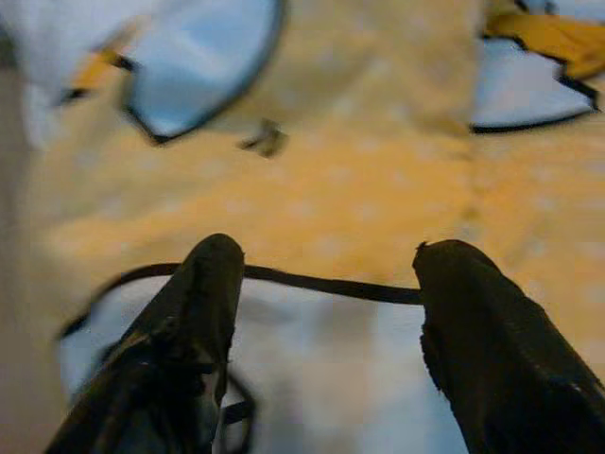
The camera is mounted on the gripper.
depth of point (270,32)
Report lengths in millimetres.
190 millimetres
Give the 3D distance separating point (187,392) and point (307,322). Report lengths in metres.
0.096 metres
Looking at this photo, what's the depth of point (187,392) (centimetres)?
6.5 centimetres
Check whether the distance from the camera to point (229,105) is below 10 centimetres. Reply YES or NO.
NO
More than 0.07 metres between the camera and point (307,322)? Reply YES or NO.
YES
